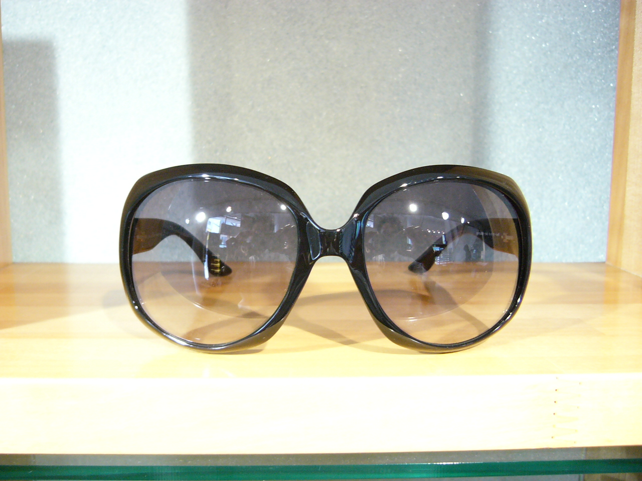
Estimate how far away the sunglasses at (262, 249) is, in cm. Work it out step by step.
Edge pixels: (121, 257), (531, 259)
Physical span ~ 17.8 cm
Span in pixels = sqrt((531 - 121)**2 + (259 - 257)**2) = 410 px
Focal length ~ 650 px
Depth = focal length * physical span / span in pixels = 650 * 17.8 / 410 = 28.2 cm
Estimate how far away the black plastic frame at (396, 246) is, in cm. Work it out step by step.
Edge pixels: (121, 256), (530, 256)
Physical span ~ 17.7 cm
Span in pixels = 530 - 121 = 409 px
Depth = focal length * physical span / span in pixels = 650 * 17.7 / 409 = 28.1 cm
